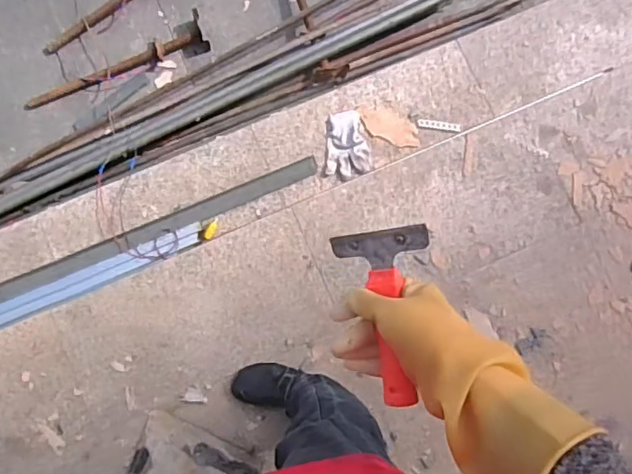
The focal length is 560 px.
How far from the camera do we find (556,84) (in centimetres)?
156.9

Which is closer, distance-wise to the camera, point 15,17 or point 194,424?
point 194,424

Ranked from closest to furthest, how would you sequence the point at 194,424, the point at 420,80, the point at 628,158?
the point at 194,424 → the point at 628,158 → the point at 420,80

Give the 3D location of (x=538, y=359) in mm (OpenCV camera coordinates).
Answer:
(495, 275, 1304)

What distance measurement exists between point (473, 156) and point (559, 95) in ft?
0.867

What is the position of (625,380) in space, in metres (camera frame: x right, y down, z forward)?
(0.689, 0.321, 1.318)

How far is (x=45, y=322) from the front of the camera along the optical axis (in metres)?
1.250

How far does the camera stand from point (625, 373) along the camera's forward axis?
131.9 centimetres

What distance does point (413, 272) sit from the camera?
131.1cm

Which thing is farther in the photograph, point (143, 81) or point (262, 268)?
point (143, 81)

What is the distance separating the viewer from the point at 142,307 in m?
1.265

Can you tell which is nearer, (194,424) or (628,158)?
(194,424)

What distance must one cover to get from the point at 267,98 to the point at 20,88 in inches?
28.97

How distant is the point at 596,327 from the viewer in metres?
1.332

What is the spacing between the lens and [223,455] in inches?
48.19

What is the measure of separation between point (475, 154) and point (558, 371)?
524 mm

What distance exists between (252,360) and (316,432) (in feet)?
1.770

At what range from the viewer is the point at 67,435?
1229mm

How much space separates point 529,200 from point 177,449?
98.0 cm

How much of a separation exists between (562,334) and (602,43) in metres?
0.821

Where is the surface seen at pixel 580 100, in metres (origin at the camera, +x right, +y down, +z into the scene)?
(0.628, -0.327, 1.401)

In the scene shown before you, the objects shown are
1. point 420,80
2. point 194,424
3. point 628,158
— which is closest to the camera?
point 194,424

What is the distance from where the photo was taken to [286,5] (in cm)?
170.4
